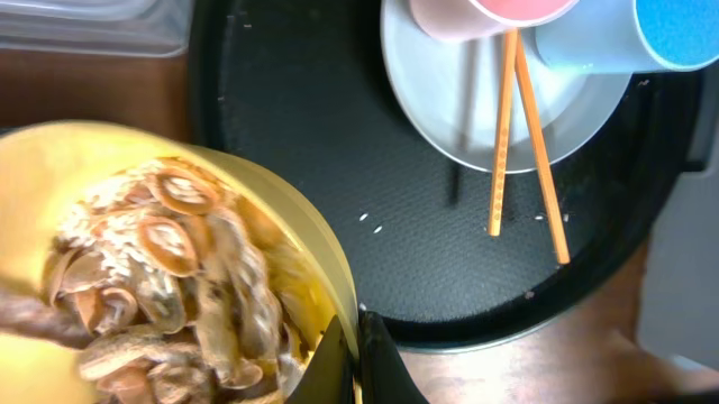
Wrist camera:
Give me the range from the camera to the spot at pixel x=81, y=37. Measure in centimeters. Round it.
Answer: Its depth is about 21 centimeters.
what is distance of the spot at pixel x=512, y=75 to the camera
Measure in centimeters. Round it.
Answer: I'd say 23 centimeters.
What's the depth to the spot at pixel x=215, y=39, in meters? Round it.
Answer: 0.21 meters or so.
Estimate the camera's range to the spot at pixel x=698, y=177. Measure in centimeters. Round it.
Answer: Approximately 28 centimeters.
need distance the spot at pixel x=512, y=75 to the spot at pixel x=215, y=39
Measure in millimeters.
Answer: Estimated: 186 millimeters.
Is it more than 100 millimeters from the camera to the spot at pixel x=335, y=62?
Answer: Yes.
